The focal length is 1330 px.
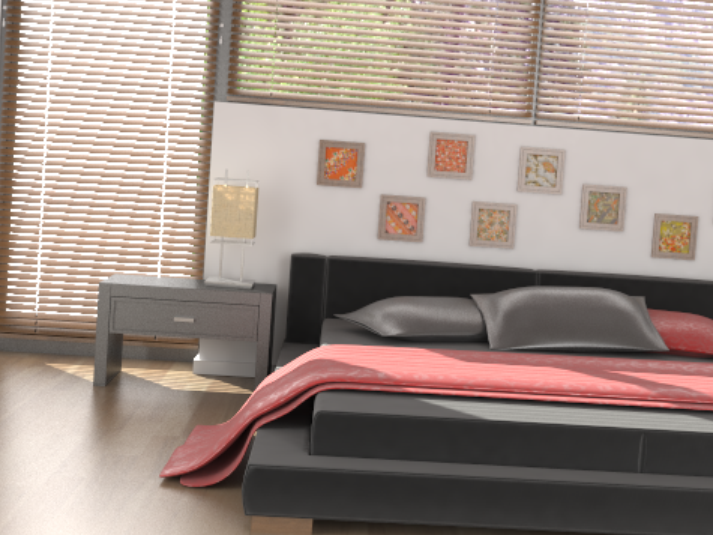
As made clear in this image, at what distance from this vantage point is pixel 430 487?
3523mm

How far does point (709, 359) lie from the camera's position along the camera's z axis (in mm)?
5198

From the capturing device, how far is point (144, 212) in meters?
6.20

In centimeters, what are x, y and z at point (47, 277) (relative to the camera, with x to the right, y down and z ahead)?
(-141, 4, 620)

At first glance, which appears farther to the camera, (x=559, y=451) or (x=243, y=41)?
(x=243, y=41)

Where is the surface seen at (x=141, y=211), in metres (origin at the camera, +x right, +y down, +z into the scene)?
(-0.99, -0.26, 6.24)

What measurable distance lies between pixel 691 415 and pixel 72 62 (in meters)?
3.44

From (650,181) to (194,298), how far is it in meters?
2.09

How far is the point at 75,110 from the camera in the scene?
6.14 m

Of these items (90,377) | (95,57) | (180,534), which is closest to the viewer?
(180,534)

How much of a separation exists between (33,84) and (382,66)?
5.16 ft

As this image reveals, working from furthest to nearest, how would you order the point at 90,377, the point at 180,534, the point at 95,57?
the point at 95,57
the point at 90,377
the point at 180,534

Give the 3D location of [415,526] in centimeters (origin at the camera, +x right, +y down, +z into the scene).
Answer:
(16, 72, 370)

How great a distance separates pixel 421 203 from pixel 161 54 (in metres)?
1.37

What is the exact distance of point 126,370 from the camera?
5930 millimetres

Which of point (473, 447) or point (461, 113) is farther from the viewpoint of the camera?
point (461, 113)

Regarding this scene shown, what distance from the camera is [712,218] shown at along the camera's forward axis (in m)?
5.94

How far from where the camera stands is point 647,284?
5770 mm

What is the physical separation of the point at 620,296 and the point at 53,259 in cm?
264

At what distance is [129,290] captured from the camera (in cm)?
549

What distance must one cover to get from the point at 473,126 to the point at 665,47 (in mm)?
1053

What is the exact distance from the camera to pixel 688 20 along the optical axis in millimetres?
6142
